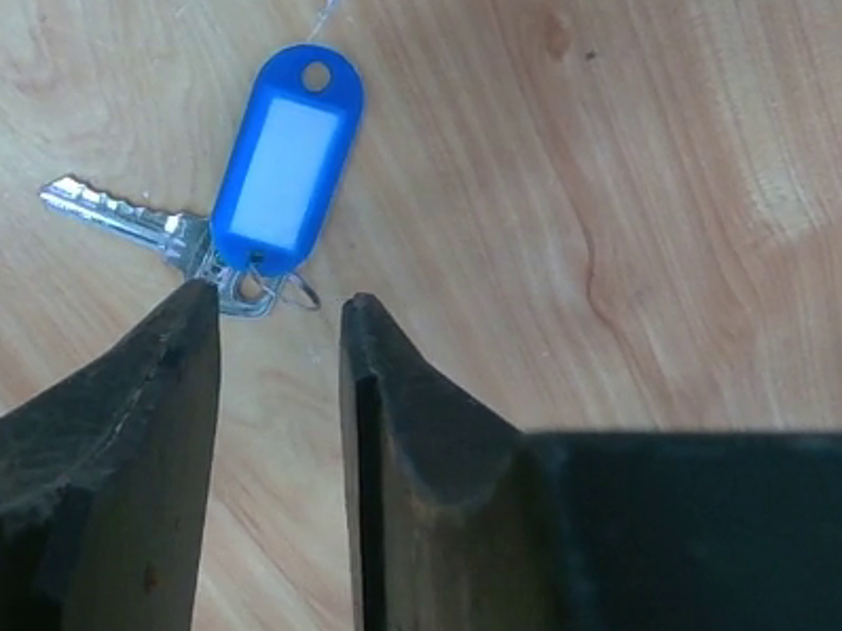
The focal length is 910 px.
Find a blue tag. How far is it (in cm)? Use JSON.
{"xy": [305, 102], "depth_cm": 17.9}
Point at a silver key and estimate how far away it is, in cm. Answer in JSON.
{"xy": [168, 231], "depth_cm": 18.9}
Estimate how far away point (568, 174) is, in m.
0.192
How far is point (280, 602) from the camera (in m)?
0.227
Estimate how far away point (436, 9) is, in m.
0.178
